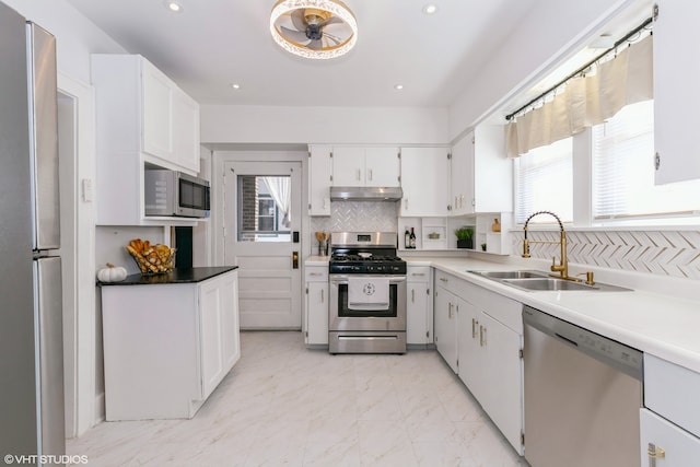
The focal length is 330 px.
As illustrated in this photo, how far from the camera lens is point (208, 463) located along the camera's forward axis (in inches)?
69.4

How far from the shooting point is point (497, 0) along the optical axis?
1928mm

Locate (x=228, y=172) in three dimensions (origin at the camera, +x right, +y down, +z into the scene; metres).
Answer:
(-1.46, -0.73, 4.01)

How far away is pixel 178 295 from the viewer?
2.16 metres

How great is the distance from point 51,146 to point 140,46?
214 centimetres

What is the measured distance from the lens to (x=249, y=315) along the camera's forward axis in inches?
159

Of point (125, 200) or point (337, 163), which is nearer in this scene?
point (125, 200)

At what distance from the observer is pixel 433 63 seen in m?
2.69

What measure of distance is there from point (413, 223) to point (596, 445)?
285 cm

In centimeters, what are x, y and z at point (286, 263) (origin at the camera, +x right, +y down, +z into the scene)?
(-77, 36, 404)

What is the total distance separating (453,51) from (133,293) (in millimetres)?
2783

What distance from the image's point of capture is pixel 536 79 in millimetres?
2115

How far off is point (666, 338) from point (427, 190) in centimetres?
284

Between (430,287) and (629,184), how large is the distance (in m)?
1.88

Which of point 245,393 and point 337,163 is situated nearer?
point 245,393

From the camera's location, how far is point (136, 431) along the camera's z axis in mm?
2033

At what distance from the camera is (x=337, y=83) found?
9.98ft

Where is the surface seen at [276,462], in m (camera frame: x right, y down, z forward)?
(-0.39, 1.21, 1.77)

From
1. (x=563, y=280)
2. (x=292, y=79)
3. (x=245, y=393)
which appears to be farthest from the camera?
(x=292, y=79)

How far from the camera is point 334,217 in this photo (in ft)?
12.9

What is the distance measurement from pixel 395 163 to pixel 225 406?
2.75 meters

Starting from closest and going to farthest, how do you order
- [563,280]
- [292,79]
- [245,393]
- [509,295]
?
1. [509,295]
2. [563,280]
3. [245,393]
4. [292,79]

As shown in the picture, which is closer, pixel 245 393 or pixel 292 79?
pixel 245 393
